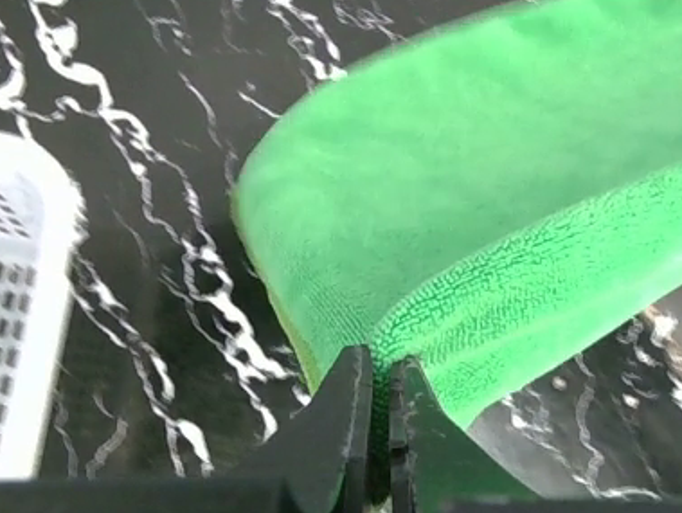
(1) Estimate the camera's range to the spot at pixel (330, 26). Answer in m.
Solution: 0.472 meters
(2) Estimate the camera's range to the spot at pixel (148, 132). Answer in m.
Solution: 0.449 meters
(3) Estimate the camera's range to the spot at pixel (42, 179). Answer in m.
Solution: 0.332 meters
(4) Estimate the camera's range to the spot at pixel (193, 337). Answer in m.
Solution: 0.426 meters
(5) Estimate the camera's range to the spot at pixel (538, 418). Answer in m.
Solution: 0.429 meters
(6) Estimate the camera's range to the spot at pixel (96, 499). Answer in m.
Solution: 0.036 meters
